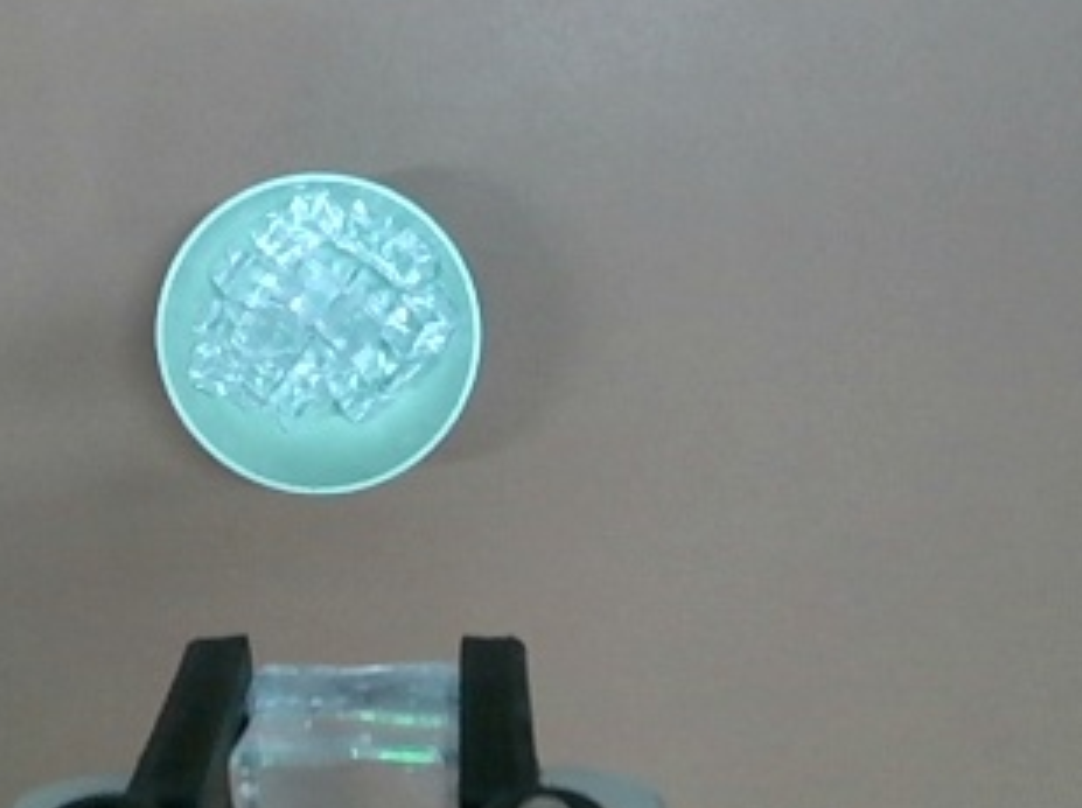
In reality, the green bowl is thirteen centimetres wide.
